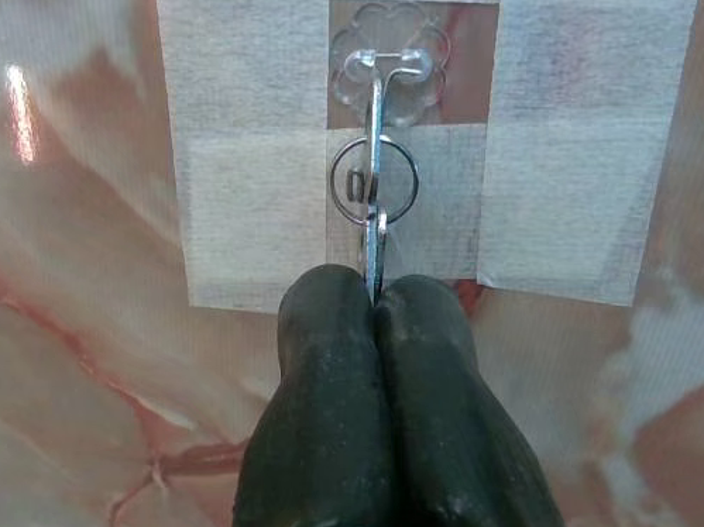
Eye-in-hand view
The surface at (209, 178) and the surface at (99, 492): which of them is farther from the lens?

The surface at (99, 492).

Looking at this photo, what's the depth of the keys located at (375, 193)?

114 mm.

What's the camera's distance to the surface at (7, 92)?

114 mm.

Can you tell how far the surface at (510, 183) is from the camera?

113 mm.

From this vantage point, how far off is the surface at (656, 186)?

110 mm.

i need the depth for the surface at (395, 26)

103 mm.

